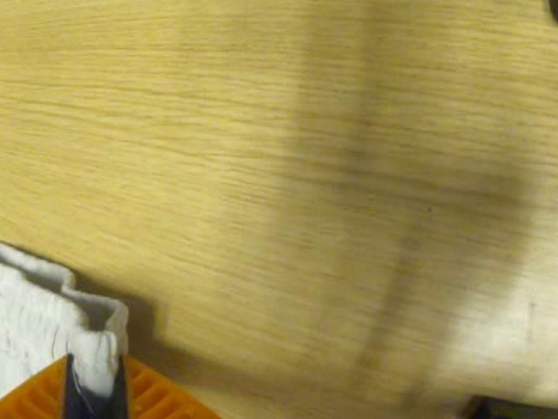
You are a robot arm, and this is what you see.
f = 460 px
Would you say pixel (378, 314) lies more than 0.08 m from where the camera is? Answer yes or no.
yes
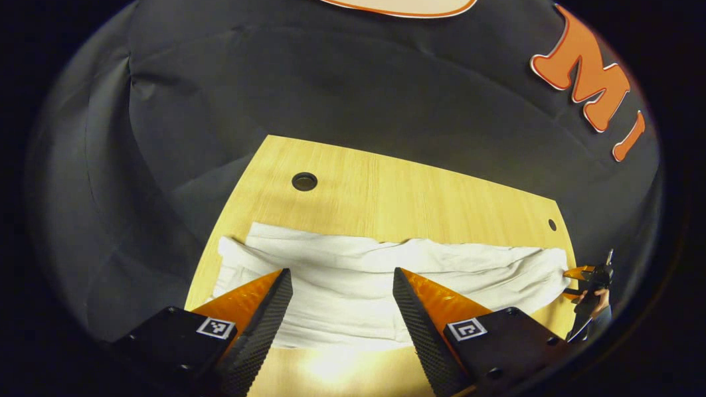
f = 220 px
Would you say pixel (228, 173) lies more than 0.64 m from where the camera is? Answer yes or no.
no
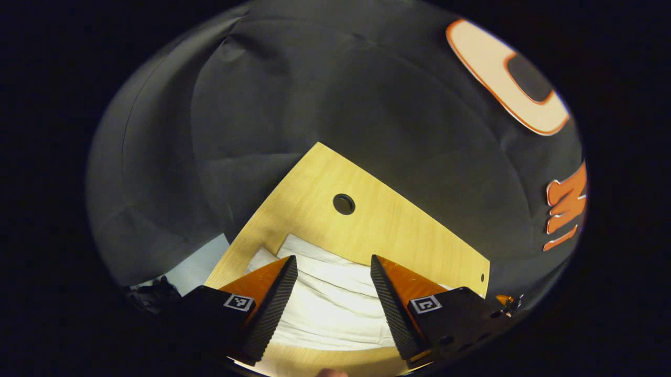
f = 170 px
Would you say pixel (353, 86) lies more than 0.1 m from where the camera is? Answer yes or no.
yes
